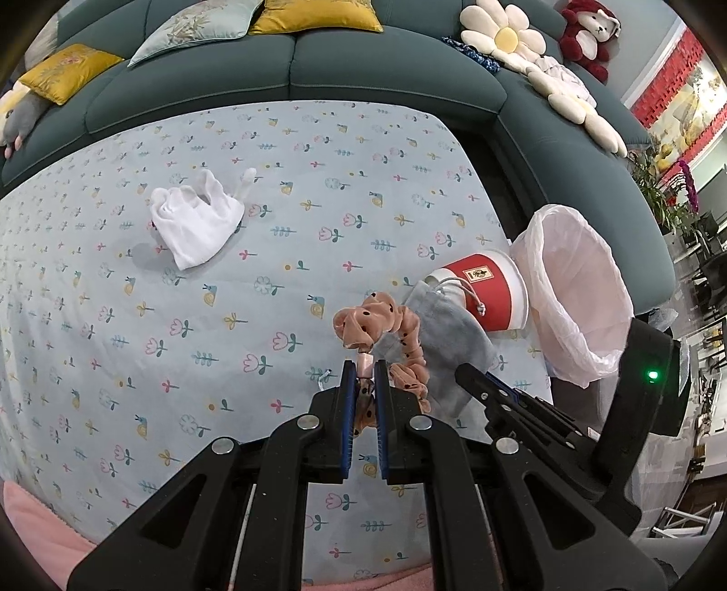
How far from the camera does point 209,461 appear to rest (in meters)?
0.054

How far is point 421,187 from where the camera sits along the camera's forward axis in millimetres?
311

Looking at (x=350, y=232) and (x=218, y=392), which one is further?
(x=350, y=232)

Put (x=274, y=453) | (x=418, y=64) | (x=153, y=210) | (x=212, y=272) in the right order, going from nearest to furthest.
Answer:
(x=274, y=453) < (x=153, y=210) < (x=212, y=272) < (x=418, y=64)

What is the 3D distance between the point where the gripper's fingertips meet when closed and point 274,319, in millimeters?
120

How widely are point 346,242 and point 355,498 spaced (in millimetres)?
227

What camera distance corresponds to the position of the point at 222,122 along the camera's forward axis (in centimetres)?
30.7

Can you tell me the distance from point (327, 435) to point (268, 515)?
1.35 inches

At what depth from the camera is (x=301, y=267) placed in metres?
0.245

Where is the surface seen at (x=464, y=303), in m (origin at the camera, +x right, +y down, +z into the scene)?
(0.083, 0.006, 0.223)

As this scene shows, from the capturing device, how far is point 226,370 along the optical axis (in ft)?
0.656

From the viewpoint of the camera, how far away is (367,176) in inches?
11.89

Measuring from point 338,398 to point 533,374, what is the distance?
246mm

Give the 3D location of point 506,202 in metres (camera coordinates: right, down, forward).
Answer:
(0.575, -0.379, 0.989)

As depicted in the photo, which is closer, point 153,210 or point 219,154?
point 153,210

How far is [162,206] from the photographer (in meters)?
0.188

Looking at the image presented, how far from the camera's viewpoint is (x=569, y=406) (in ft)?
1.651

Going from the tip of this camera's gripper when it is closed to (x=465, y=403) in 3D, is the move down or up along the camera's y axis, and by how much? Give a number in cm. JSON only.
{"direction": "down", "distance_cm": 5.8}

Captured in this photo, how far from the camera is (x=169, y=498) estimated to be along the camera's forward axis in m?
0.041

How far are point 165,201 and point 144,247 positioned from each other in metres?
0.070

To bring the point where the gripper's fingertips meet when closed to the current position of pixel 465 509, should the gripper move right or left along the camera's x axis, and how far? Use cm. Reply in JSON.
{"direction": "right", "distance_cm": 2.1}

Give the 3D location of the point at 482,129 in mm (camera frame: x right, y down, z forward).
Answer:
(425, -599, 820)

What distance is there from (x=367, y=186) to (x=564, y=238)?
0.338 meters

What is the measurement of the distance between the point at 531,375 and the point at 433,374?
0.122m

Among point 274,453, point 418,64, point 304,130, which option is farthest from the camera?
point 418,64

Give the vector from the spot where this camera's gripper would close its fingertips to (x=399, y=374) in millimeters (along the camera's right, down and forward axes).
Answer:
(18, 4, 5)

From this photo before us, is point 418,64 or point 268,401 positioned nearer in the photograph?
point 268,401
